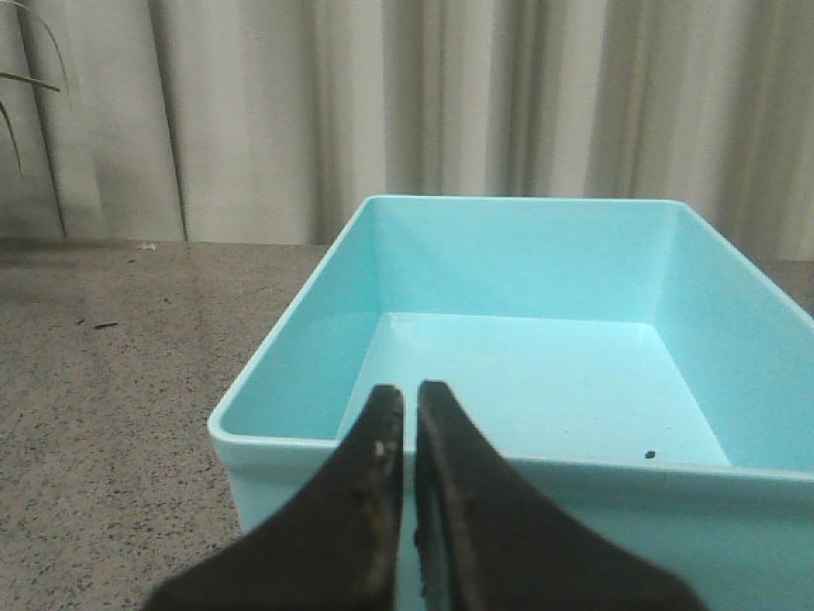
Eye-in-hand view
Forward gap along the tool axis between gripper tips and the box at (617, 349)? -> Around 12.3 in to go.
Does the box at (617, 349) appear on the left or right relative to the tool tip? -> I'd say right.
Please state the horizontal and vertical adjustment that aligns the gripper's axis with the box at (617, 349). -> Move 6.2 in right and 5.3 in down.
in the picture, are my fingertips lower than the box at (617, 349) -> Yes.
